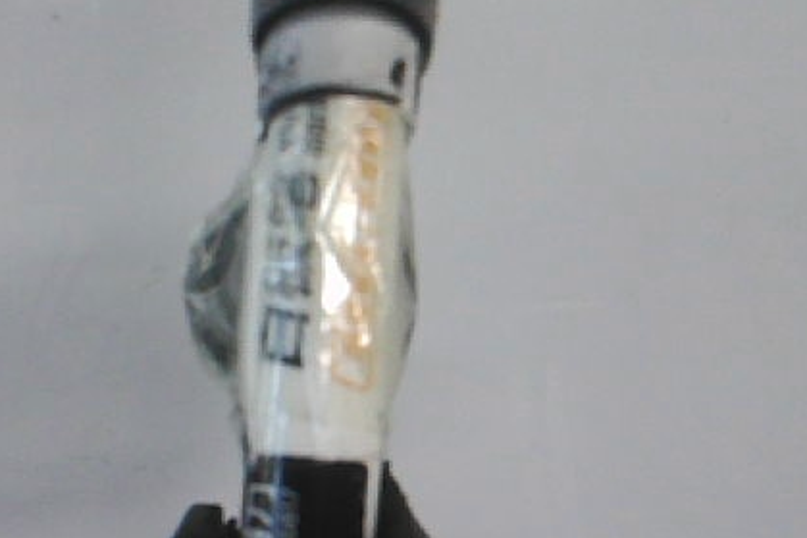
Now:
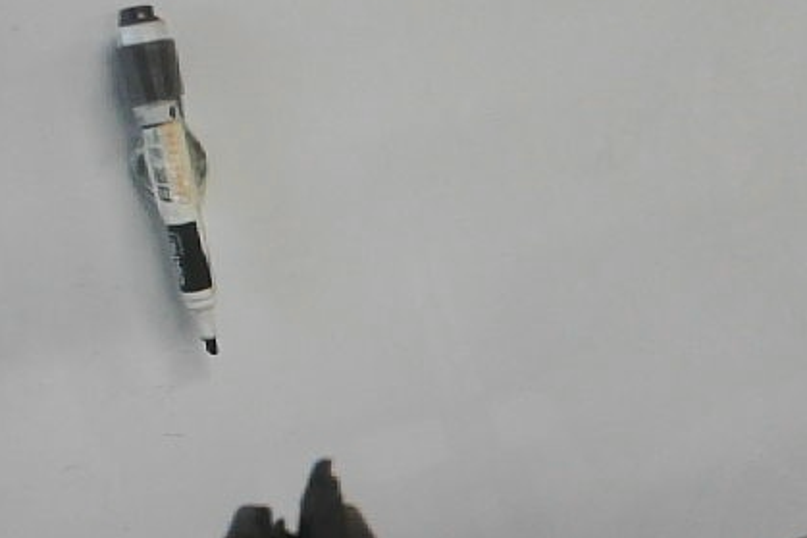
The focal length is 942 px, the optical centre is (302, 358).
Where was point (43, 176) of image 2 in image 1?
[51, 288]
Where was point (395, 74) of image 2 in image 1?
[682, 215]
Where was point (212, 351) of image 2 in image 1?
out of view
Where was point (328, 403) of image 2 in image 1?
out of view
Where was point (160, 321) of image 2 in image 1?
out of view
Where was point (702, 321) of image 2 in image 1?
out of view
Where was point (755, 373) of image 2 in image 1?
out of view
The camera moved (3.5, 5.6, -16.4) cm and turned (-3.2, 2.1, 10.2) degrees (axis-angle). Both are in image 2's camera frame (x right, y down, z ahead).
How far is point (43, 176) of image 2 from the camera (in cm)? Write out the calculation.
Match in image 1: (51, 288)
Lens distortion: small
With the camera's turn undone = (51, 288) rotated by (3.2, -2.1, -10.2) degrees = (-1, 284)
Parallax in y = 284 - 176 = 108 px
Pixels from centre = 284 - 358 = -74 px
Depth = (focal length × move down - pixels from centre × move ahead) / parallax = (942 × 5.6 - (-74) × (-16.4)) / 108 = (5275.2 - 1213.6) / 108 = 4061.6 / 108 = 37.6 cm
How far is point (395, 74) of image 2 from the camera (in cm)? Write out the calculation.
Match in image 1: (682, 215)
Lens distortion: small
With the camera's turn undone = (682, 215) rotated by (3.2, -2.1, -10.2) degrees = (611, 101)
Parallax in x = 611 - 395 = 216 px
Pixels from centre = 611 - 302 = 309 px
Depth = (focal length × move right - pixels from centre × move ahead) / parallax = (942 × 3.5 - 309 × (-16.4)) / 216 = (3297 - (-5067.6)) / 216 = 8364.6 / 216 = 38.7 cm
